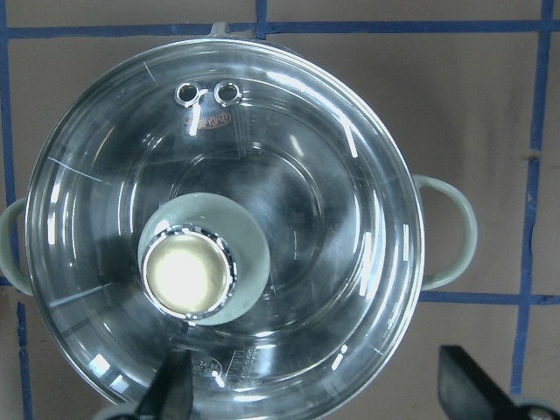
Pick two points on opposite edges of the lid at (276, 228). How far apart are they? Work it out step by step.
Actual size ≈ 24.1 cm
Edges: (28, 228), (422, 228)
Apparent size = 422 − 28 = 394 px
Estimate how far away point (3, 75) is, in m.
0.38
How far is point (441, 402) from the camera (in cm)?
14.5
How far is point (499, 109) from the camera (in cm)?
34.9
